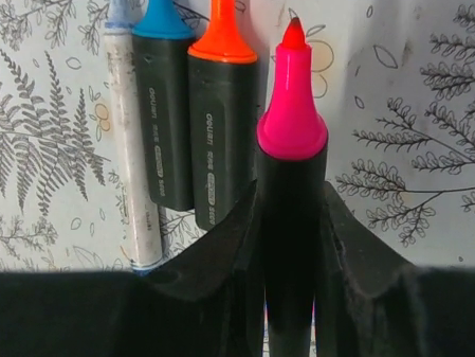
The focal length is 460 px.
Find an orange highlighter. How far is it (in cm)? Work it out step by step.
Pixel: (221, 118)
Opposite edges: (189, 102), (260, 101)
Size in pixels = √((260 − 189)² + (102 − 101)²) = 71 px
Actual size ≈ 2.6 cm
Depth = focal length × actual size / size in pixels = 460 × 2.6 / 71 = 16.8 cm
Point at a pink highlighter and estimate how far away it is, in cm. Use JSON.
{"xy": [293, 123], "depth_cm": 9.6}
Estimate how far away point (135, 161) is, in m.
0.197
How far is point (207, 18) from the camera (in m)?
0.173
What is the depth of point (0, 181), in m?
0.279
